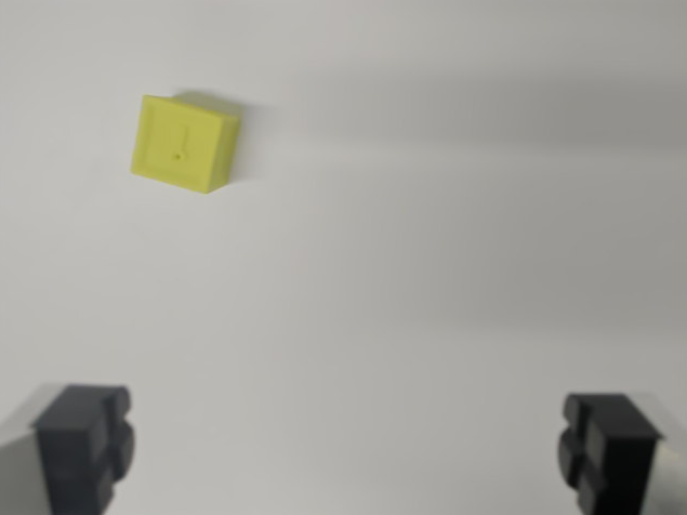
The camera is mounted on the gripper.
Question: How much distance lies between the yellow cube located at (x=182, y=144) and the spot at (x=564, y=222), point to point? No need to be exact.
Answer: It's about 294 millimetres.

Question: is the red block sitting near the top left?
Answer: There's a block near the top left, but it's yellow, not red.

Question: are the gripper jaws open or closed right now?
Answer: They're open, with a wide gap between them.

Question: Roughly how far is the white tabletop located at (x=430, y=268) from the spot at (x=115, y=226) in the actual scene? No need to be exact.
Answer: Estimated: 255 millimetres.

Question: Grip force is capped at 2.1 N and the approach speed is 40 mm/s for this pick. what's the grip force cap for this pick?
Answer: The grip force cap is 2.1 N.

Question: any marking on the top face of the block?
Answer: Yes, there's a small dot with a faint line near it, inside a raised border.

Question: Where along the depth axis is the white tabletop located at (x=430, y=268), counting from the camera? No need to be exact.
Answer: 447 millimetres.

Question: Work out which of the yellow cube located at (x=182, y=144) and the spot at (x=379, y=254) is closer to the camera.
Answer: Pretty sure it's the yellow cube located at (x=182, y=144).

